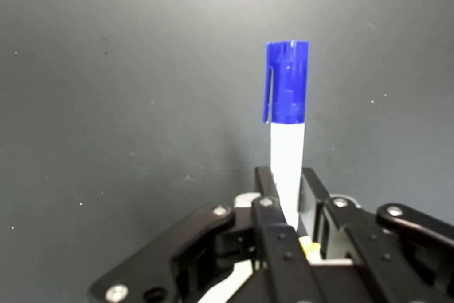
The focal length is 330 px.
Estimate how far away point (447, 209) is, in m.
0.283
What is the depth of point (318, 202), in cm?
13.9
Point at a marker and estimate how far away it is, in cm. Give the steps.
Position in the image: (288, 52)
Opposite edges: (270, 133), (303, 135)
Apparent size = sqrt((303 - 270)**2 + (135 - 133)**2) = 33 px
Real size ~ 1.6 cm
Distance from the camera = focal length * real size / apparent size = 330 * 1.6 / 33 = 16.0 cm
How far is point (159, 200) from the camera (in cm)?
30.0
